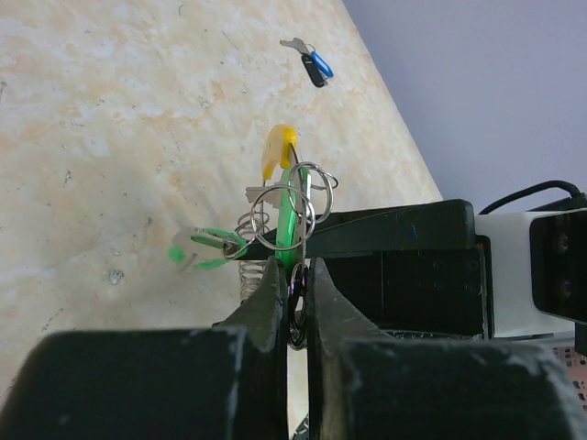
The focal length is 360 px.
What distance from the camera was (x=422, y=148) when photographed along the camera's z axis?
0.735m

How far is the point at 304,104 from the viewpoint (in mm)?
432

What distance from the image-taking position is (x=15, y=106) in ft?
0.668

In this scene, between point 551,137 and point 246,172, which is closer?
point 246,172

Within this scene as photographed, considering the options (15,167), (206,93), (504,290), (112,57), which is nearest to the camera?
(504,290)

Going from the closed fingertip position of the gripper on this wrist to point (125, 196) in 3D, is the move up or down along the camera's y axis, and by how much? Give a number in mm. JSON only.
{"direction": "up", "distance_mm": 35}

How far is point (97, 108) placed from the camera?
0.786 ft

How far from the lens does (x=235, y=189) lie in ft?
1.002

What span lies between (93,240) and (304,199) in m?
0.147

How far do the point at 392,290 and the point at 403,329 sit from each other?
20mm

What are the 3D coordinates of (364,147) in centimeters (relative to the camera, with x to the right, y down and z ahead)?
(9.4, -10.5, 51.1)

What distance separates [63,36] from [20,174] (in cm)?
10.9

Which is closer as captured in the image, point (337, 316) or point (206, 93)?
point (337, 316)

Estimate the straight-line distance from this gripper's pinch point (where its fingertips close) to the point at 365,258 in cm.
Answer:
5.9

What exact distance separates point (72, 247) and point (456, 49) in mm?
689

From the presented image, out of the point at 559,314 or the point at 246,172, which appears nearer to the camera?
the point at 559,314

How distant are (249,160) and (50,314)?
0.651 feet

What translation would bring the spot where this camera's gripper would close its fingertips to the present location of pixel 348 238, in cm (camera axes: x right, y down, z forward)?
(2.3, -1.0, 2.4)

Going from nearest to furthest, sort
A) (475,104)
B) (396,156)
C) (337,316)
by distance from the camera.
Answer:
(337,316), (396,156), (475,104)

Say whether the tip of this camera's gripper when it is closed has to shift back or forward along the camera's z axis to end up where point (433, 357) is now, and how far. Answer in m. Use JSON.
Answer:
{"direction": "back", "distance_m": 0.117}

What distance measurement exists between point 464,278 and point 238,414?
147 millimetres

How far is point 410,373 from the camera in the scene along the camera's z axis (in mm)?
32

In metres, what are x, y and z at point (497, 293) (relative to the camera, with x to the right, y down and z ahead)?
(0.094, 0.035, 0.167)

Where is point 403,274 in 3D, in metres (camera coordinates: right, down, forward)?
(0.053, 0.027, 0.182)

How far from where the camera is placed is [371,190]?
18.93 inches

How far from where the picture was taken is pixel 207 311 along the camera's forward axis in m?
0.248

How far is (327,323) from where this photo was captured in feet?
0.269
